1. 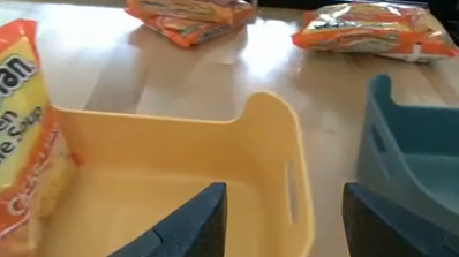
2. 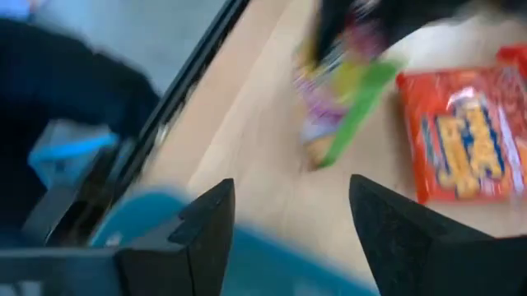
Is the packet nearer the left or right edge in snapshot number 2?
right
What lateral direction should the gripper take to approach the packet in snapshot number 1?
right
